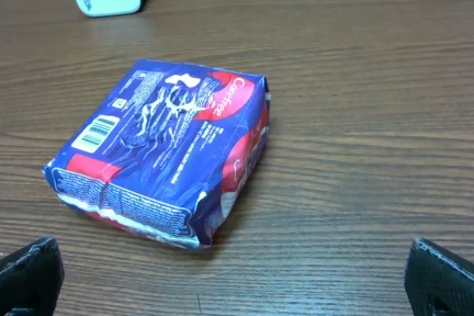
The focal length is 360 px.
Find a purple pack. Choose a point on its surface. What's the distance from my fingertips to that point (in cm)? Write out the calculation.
Where the fingertips would meet: pixel (230, 257), depth ≈ 9.5 cm
Purple pack: pixel (150, 170), depth ≈ 21.5 cm
Ahead = object depth - fingertip depth = 21.5 - 9.5 = 12.0 cm
Right of the fingertips ≈ -4.9 cm
Down from the fingertips ≈ -0.8 cm
Total distance = sqrt(ahead^2 + right^2 + down^2) = sqrt(12.0^2 + (-4.9)^2 + (-0.8)^2) = 13.0 cm
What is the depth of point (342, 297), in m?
0.205
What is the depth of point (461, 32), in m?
0.359
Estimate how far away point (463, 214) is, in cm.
22.9
